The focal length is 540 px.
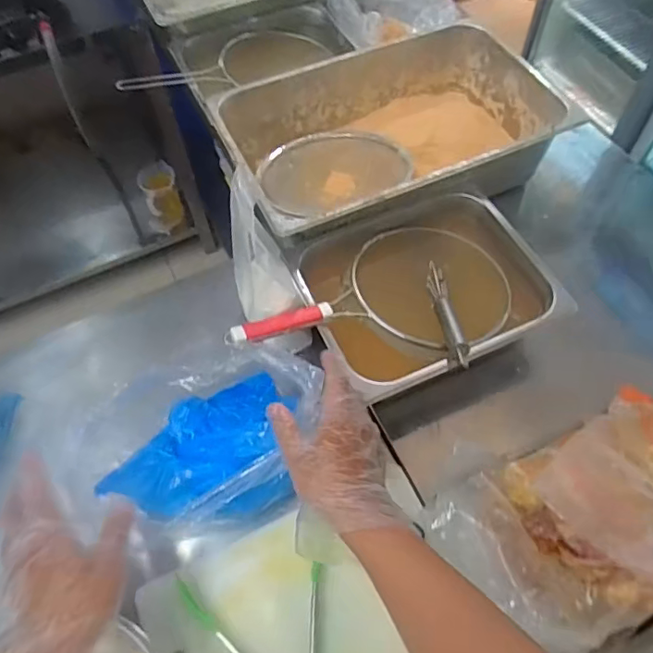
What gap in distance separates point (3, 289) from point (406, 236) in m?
1.87

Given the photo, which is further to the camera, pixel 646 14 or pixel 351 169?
pixel 646 14

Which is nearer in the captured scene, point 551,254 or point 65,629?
point 65,629

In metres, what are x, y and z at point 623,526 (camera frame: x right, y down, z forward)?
(0.292, 0.197, 0.534)

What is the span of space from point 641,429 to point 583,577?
0.19 meters

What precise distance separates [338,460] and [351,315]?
9.43 inches

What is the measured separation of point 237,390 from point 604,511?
450mm

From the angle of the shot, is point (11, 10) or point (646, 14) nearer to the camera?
point (11, 10)

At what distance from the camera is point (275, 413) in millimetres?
564

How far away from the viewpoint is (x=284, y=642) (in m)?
0.59

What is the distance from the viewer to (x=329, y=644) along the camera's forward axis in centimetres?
59.8

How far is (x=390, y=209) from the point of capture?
0.82m

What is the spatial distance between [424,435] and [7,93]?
6.501 feet

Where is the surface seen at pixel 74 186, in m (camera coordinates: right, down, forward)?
(-1.002, -0.557, 2.161)

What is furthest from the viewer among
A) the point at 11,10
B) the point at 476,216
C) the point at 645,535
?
the point at 11,10

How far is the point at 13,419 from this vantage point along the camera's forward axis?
0.75 m

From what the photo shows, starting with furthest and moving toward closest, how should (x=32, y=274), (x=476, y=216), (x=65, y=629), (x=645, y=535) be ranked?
(x=32, y=274)
(x=476, y=216)
(x=645, y=535)
(x=65, y=629)

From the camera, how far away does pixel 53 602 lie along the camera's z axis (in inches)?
17.91

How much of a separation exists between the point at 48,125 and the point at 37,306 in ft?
2.43

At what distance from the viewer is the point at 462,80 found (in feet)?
3.44

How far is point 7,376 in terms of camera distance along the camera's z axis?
794mm

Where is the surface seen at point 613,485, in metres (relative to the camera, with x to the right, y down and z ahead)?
(0.296, 0.163, 0.560)

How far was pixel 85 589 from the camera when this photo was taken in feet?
1.51
